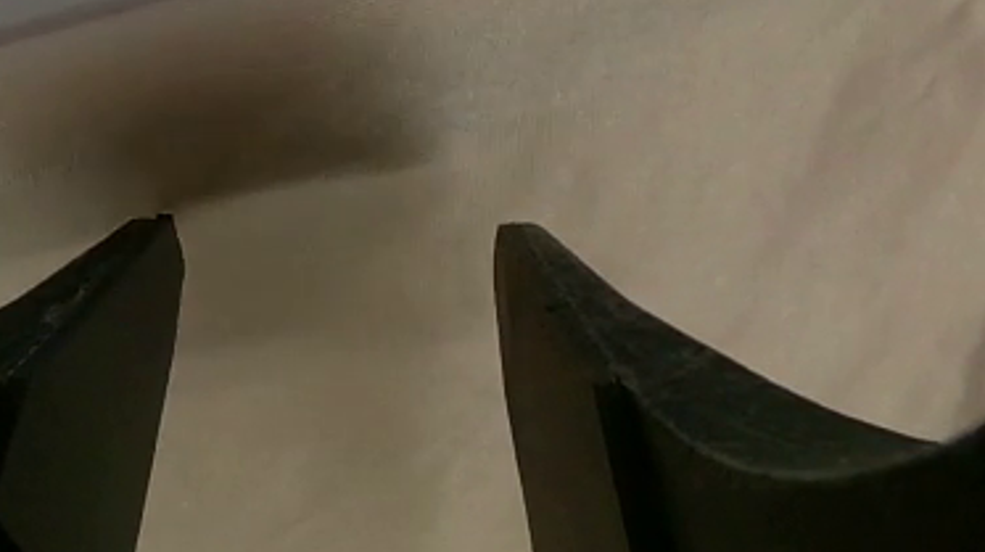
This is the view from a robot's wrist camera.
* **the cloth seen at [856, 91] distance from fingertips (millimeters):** 94
